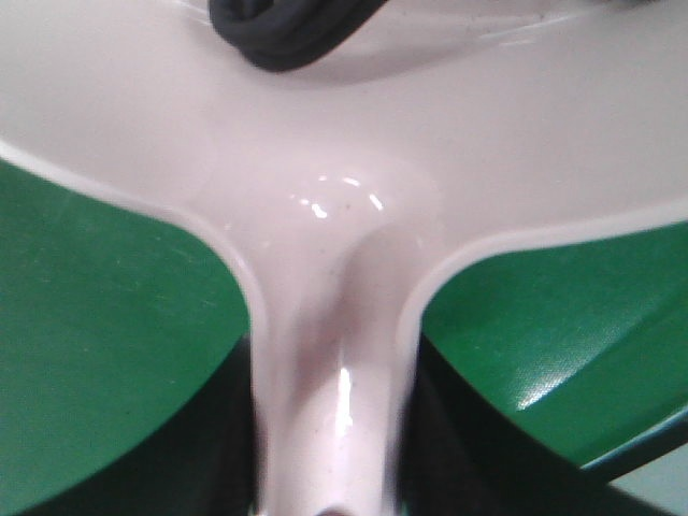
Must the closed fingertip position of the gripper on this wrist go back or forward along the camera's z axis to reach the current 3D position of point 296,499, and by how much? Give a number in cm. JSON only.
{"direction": "back", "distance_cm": 2.5}

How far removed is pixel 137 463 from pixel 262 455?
0.02 m

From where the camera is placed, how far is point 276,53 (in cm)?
11.9

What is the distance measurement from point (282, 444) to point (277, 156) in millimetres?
70

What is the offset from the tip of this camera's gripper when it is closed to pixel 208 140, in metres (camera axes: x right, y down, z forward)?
(-0.028, -0.052, 0.003)

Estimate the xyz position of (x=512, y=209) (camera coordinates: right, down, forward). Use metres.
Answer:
(0.041, -0.006, 0.118)

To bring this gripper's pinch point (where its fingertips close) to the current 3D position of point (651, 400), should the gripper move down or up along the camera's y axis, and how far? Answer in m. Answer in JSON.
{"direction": "down", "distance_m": 0.032}

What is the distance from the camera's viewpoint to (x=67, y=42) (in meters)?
0.11

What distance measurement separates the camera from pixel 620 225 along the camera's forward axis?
0.14 m

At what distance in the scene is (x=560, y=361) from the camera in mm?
194

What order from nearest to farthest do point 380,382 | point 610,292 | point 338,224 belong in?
point 380,382 < point 338,224 < point 610,292

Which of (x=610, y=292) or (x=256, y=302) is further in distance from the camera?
(x=610, y=292)

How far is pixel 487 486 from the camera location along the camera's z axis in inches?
2.63

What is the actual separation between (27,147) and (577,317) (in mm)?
172

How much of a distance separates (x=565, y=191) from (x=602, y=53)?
30 mm

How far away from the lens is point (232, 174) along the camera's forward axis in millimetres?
120

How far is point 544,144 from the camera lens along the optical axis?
0.12 m

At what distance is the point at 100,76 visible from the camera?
11.3cm

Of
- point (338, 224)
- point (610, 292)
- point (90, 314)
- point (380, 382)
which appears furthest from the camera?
point (90, 314)

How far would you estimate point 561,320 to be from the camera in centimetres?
18.5

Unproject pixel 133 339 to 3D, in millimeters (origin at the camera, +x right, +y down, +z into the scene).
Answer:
(-82, 44, 224)

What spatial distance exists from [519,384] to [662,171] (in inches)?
4.64

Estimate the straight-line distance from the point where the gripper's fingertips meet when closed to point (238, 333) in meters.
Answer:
0.10

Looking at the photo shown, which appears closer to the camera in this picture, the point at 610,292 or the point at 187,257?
the point at 610,292

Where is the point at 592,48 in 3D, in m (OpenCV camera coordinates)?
(0.057, -0.040, 0.114)

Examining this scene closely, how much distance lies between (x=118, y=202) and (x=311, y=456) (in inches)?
4.97

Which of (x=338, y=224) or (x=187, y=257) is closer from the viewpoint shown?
(x=338, y=224)
